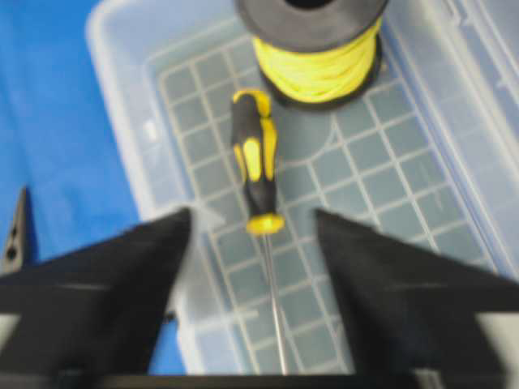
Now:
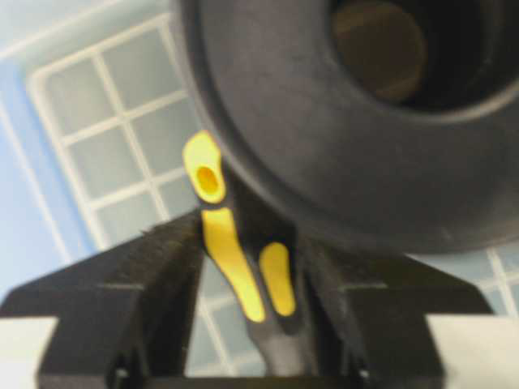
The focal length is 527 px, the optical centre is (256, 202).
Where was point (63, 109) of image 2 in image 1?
[176, 99]
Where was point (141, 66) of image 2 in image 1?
[216, 77]
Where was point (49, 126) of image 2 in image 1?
[168, 108]
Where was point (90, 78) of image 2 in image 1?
[191, 84]
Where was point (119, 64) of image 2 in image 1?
[206, 77]
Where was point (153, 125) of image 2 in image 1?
[219, 103]
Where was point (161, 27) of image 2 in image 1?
[227, 59]
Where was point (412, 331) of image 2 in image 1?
on the gripper
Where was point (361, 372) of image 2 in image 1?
on the gripper
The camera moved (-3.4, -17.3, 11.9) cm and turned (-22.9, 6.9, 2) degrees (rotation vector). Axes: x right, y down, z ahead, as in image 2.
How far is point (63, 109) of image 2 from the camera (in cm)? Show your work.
Match in image 1: (176, 99)
Lens distortion: small
Without the rotation = (176, 99) rotated by (22.9, -6.9, -2) degrees = (79, -156)
Disparity in y = -156 - 109 = -265 px
Pixels from centre = -156 - 202 = -358 px
Depth = (focal length * move down - pixels from centre * move ahead) / disparity = (527 * (-17.3) - (-358) * 11.9) / (-265) = (-9117.1 - (-4260.2)) / (-265) = -4856.9 / (-265) = 18.3 cm
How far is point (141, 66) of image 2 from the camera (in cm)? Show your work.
Match in image 1: (216, 77)
Lens distortion: small
Without the rotation = (216, 77) rotated by (22.9, -6.9, -2) degrees = (125, -187)
Disparity in y = -187 - 66 = -253 px
Pixels from centre = -187 - 202 = -389 px
Depth = (focal length * move down - pixels from centre * move ahead) / disparity = (527 * (-17.3) - (-389) * 11.9) / (-253) = (-9117.1 - (-4629.1)) / (-253) = -4488 / (-253) = 17.7 cm
